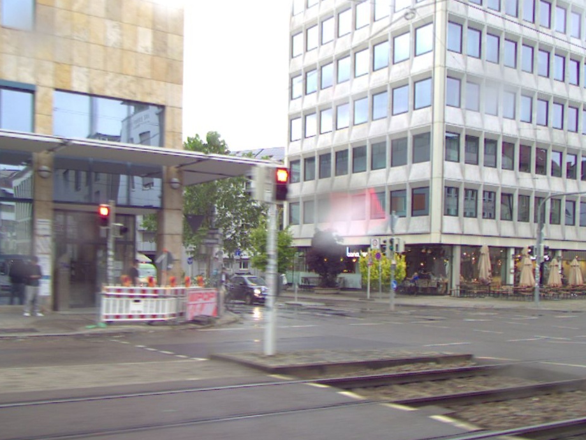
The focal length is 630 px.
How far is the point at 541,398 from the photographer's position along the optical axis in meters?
8.70

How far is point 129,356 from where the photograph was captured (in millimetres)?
10843

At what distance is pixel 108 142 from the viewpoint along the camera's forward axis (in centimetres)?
1809

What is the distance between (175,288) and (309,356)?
8858 millimetres

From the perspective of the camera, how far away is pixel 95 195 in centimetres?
2040

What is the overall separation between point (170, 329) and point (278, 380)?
1050 cm

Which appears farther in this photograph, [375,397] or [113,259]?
[113,259]

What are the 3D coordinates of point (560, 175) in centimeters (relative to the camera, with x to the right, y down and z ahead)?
(1932, -301, 4912)

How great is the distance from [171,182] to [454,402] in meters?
15.4

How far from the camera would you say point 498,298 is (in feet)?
117

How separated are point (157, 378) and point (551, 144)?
150 ft

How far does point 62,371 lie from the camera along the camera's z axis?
8477 millimetres

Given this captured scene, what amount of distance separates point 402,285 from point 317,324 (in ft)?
83.7

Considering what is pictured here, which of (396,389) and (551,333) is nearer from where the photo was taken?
(396,389)

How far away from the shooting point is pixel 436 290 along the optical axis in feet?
137

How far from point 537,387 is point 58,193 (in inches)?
606

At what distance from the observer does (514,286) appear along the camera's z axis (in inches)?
1535

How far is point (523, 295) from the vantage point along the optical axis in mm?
37934

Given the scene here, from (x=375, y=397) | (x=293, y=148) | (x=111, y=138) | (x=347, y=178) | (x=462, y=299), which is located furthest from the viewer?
(x=293, y=148)

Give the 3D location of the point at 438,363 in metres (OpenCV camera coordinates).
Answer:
(2.56, 2.47, 11.42)

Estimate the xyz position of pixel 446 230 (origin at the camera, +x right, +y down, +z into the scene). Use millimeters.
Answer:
(9593, 732, 41395)

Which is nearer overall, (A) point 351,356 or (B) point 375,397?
(B) point 375,397

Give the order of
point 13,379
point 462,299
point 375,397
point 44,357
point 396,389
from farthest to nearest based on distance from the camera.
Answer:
point 462,299 > point 44,357 > point 396,389 > point 375,397 > point 13,379
